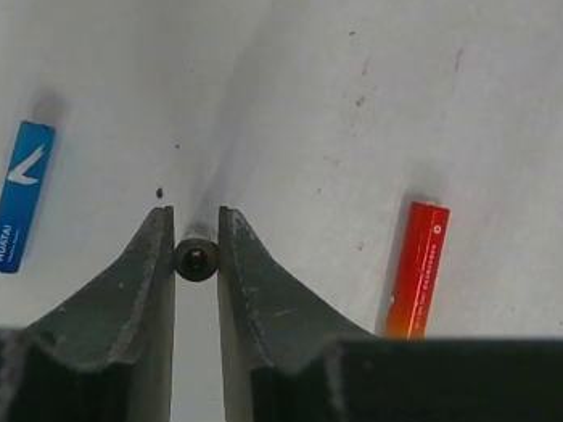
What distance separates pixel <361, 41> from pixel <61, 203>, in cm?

9.7 centimetres

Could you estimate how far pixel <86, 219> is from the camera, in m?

0.178 metres

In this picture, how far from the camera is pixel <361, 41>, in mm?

178 millimetres

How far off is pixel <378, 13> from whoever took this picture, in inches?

7.0 inches

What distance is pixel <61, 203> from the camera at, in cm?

17.7 centimetres

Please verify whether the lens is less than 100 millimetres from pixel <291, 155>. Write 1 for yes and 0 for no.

0

